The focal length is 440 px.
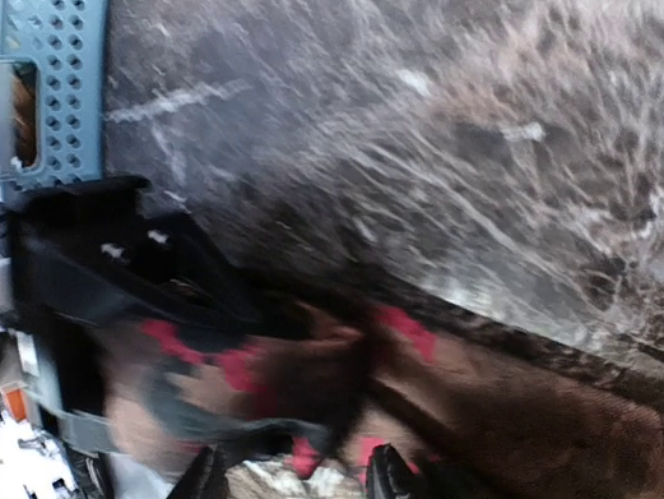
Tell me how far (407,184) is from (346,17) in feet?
0.16

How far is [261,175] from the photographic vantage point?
0.480ft

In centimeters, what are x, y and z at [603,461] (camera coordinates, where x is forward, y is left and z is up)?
(7.4, -5.9, -4.5)

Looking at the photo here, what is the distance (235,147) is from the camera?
0.16 meters

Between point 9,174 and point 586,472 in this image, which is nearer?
point 586,472

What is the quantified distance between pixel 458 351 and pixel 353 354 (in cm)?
2.8

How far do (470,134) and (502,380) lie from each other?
5.5 centimetres

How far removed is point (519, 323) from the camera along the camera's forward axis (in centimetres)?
8.7

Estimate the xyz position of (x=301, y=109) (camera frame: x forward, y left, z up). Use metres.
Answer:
(0.126, 0.009, 0.042)

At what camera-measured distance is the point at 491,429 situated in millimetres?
94

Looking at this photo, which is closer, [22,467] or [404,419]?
[404,419]

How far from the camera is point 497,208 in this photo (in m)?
0.09

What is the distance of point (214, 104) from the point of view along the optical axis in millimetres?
162

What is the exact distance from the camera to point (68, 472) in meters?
2.88

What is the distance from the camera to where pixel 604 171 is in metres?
0.07

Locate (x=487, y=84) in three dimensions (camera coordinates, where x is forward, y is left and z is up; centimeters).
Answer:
(8.3, -3.3, 3.4)

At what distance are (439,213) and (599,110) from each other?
0.141ft

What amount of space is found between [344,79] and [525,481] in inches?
4.42

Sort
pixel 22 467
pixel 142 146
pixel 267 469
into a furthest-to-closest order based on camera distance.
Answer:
pixel 22 467 → pixel 142 146 → pixel 267 469

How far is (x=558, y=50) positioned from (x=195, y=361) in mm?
101

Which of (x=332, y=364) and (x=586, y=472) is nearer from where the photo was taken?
(x=586, y=472)

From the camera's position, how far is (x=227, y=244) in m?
0.17

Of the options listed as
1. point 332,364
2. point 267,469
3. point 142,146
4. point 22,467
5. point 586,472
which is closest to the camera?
point 586,472
